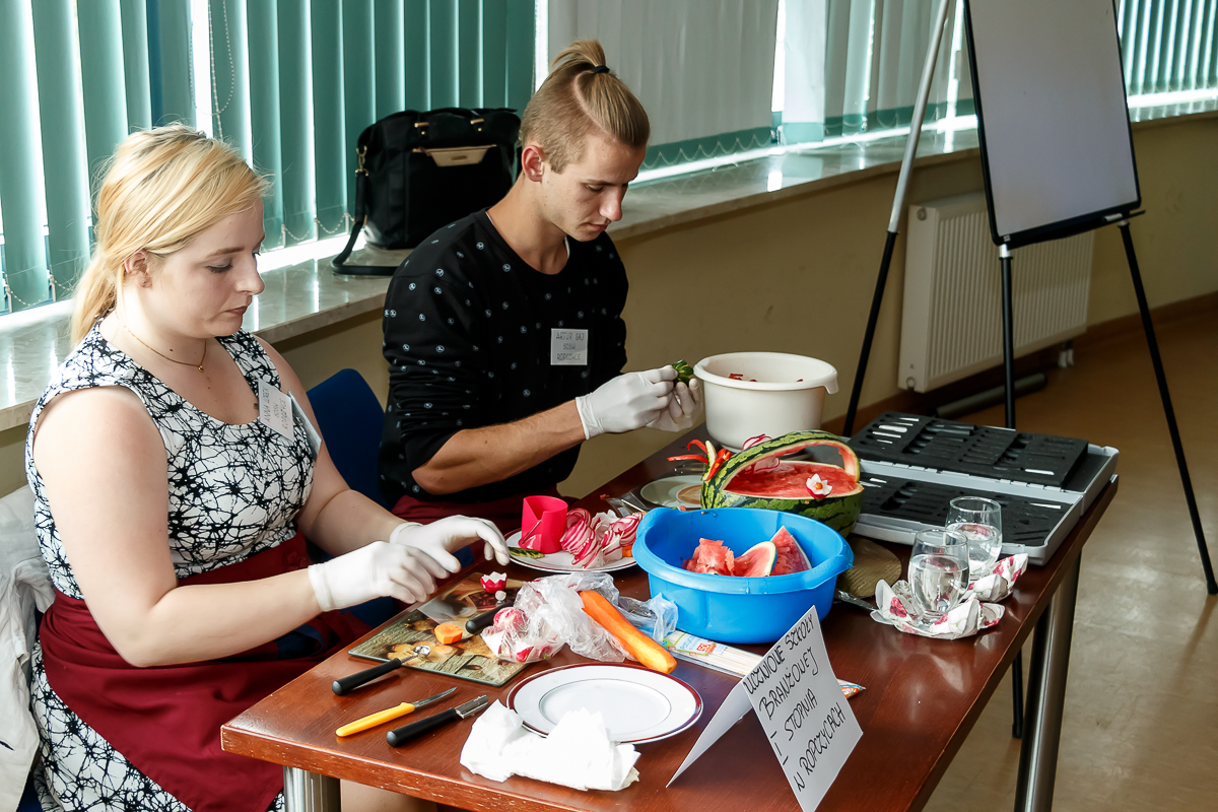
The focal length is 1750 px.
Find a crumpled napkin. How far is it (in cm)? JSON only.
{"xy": [549, 752], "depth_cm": 185.3}
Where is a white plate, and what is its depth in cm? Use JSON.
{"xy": [608, 695], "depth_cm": 200.5}
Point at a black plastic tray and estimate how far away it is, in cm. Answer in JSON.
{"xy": [968, 448], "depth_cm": 271.7}
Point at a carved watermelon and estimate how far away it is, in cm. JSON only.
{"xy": [790, 481], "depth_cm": 243.8}
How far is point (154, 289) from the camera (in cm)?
233.7
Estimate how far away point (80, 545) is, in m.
2.201
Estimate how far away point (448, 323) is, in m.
2.810
